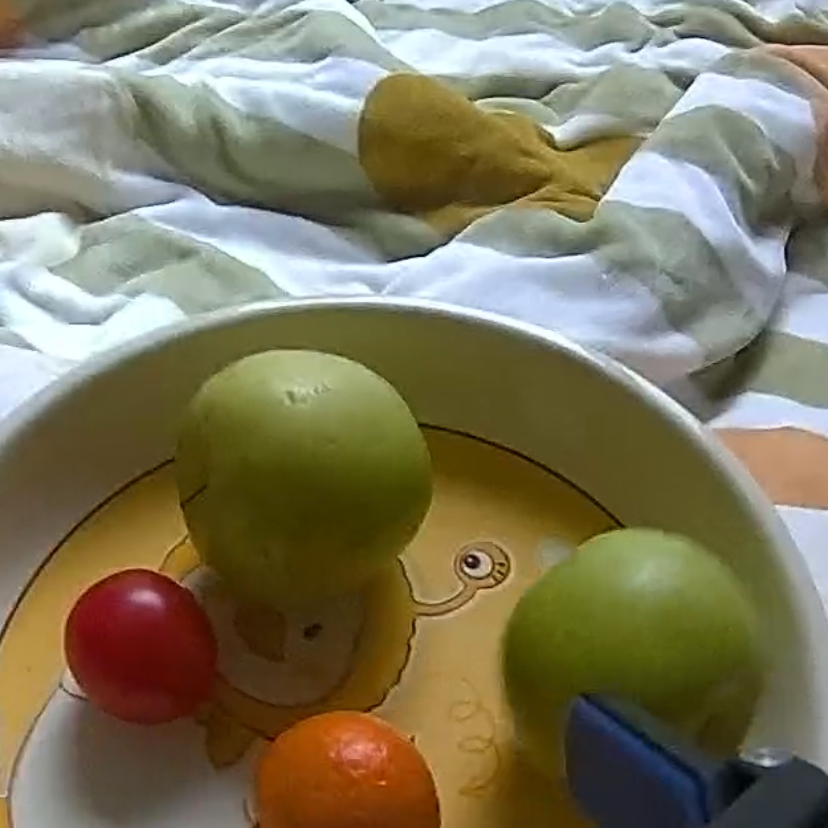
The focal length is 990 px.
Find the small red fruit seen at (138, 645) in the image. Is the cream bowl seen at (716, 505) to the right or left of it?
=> Right.
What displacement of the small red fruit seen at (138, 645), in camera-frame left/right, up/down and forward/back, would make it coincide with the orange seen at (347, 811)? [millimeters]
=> Right by 39mm, down by 22mm, back by 37mm.
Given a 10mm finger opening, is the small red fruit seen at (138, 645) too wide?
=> Yes.
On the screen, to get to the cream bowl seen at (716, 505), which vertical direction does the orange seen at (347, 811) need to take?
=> Up.
